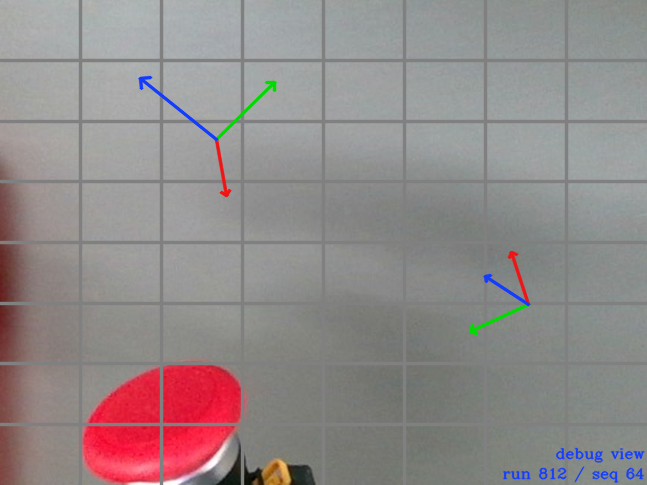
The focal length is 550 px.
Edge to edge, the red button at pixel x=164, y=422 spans 3.6 centimeters.
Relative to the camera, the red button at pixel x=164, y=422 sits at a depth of 11.7 centimeters.
